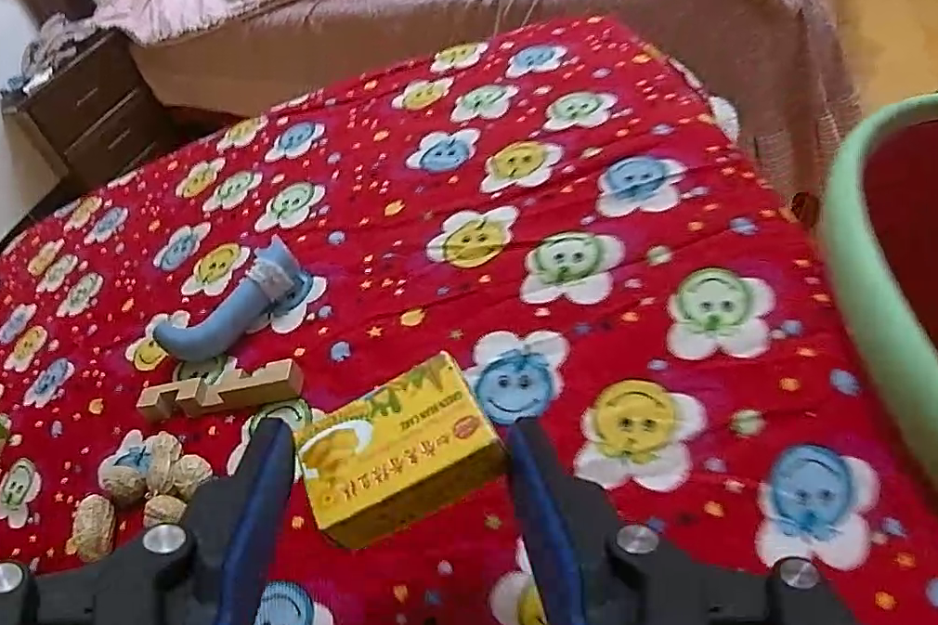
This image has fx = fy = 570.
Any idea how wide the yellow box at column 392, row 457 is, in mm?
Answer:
39 millimeters
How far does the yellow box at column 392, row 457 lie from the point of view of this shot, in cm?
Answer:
10.9 centimeters
